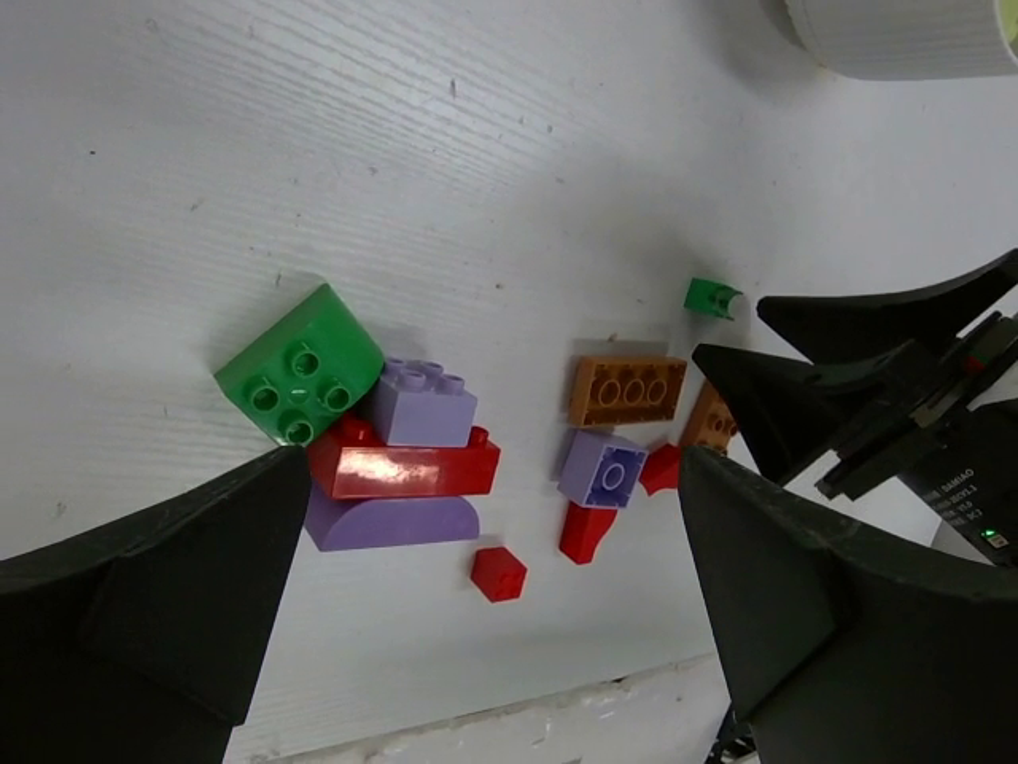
1. If this photo were cut into a left photo and a right photo, which one, right or left, would the green brick located at (315, 362) mostly be missing from?
right
2. Which is nearer to bumping into the top border of the picture: the red lego located at (497, 573) or the dark green lego located at (708, 298)?
the dark green lego
3. If the red lego located at (497, 573) and the green brick located at (315, 362) were packed into a tray keeping their left-to-right order from the photo, which end would the green brick located at (315, 362) go in, left or right?
left
4. If a robot misplaced the dark green lego located at (708, 298) onto the red lego located at (497, 573)'s location, which direction in the image fixes it, left or right?
right
5. If each object's y is its pixel distance from the top edge of the image, which is farther from zero, the red lego located at (497, 573) or the dark green lego located at (708, 298)?
the red lego
